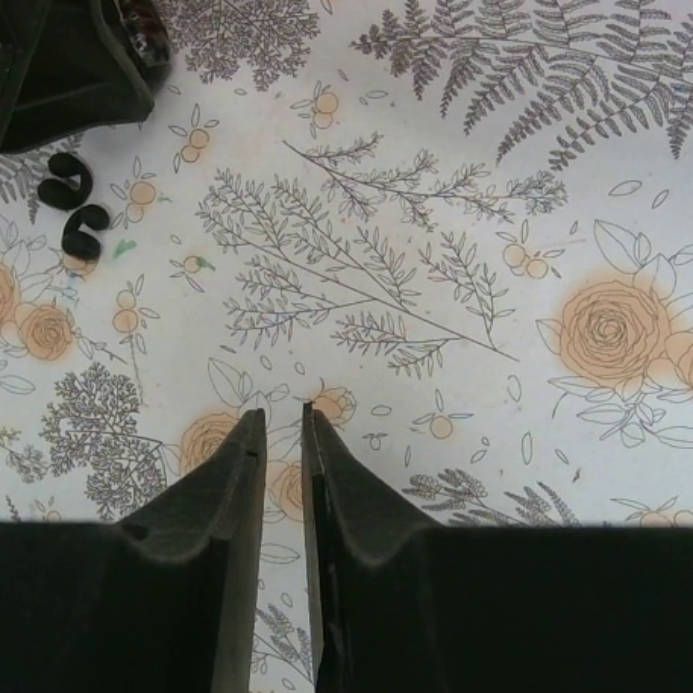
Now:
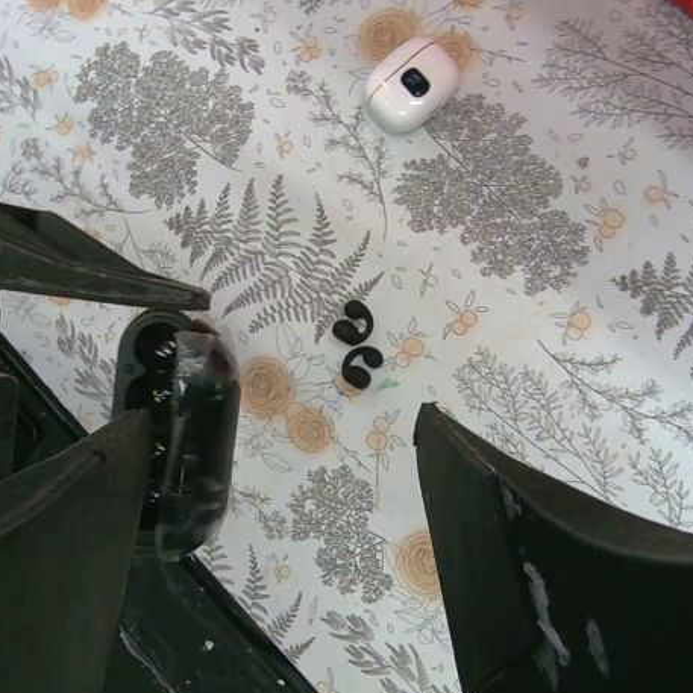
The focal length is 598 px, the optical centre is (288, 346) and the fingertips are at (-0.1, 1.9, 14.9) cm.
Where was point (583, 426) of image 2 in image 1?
[358, 230]
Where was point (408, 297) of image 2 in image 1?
[126, 135]
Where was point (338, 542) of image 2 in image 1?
[108, 461]
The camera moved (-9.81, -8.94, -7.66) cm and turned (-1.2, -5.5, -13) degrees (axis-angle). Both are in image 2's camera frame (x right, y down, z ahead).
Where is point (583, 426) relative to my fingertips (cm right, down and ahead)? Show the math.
Match in image 1: (358, 230)
Lens distortion: small
Without the rotation = (358, 230) rotated by (1.2, 5.5, 13) degrees = (443, 241)
Shift in y = 241 - 426 = -185 px
Pixels from centre = 241 - 346 = -105 px
Depth = (focal length × move down - pixels from centre × move ahead) / shift = (598 × (-8.94) - (-105) × (-7.66)) / (-185) = (-5346.12 - 804.3) / (-185) = -6150.42 / (-185) = 33.2 cm
Right of the camera = (x - centre x) × depth / focal length = (583 - 288) × 33.2 / 598 = 16.4 cm
Down from the camera = (y - centre y) × depth / focal length = (426 - 346) × 33.2 / 598 = 4.4 cm
From the fingertips = (right, down, depth) - fingertips = (16.4, 4.4, 33.2) - (-0.1, 1.9, 14.9) = (16.5, 2.5, 18.3) cm
Between the fingers? no
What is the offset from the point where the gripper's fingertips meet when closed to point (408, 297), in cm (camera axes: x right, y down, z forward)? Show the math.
Match in image 1: (126, 135)
Lens distortion: small
Without the rotation = (126, 135) rotated by (1.2, 5.5, 13) degrees = (237, 100)
Shift in y = 100 - 297 = -197 px
Pixels from centre = 100 - 346 = -246 px
Depth = (focal length × move down - pixels from centre × move ahead) / shift = (598 × (-8.94) - (-246) × (-7.66)) / (-197) = (-5346.12 - 1884.36) / (-197) = -7230.48 / (-197) = 36.7 cm
Right of the camera = (x - centre x) × depth / focal length = (408 - 288) × 36.7 / 598 = 7.4 cm
Down from the camera = (y - centre y) × depth / focal length = (297 - 346) × 36.7 / 598 = -3.0 cm
From the fingertips = (right, down, depth) - fingertips = (7.4, -3.0, 36.7) - (-0.1, 1.9, 14.9) = (7.5, -4.9, 21.8) cm
Between the fingers? no
